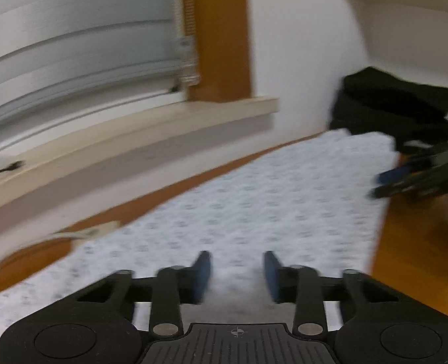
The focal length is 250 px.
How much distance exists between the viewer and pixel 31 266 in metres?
0.236

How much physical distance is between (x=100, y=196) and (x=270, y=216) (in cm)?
24.5

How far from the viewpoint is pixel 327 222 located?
274mm

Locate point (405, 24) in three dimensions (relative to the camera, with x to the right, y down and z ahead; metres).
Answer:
(0.578, -0.532, 0.522)

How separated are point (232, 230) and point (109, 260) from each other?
14.2 cm

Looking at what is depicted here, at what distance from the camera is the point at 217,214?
0.306m

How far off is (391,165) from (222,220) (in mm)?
349

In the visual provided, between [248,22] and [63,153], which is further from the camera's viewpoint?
[248,22]

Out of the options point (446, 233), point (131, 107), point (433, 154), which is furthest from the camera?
point (131, 107)

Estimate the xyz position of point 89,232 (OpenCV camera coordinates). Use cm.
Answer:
(-18.4, 6.5, 29.7)

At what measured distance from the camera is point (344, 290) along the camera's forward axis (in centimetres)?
7.7

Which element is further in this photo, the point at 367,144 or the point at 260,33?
the point at 367,144

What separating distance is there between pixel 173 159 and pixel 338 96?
482 mm

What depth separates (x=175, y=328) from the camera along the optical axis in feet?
0.191

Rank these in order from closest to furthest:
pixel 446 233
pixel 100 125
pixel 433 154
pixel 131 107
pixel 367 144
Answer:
pixel 446 233 → pixel 433 154 → pixel 100 125 → pixel 131 107 → pixel 367 144

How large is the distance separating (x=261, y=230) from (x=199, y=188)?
12.3 centimetres

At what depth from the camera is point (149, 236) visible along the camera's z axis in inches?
10.53

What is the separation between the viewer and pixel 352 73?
591mm

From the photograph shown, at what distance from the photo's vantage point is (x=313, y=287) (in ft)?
0.259

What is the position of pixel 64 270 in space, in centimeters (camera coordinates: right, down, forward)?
(-17.8, 9.3, 21.8)

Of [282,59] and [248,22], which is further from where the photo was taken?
[282,59]

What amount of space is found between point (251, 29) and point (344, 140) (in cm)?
31.9

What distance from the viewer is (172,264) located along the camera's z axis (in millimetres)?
228
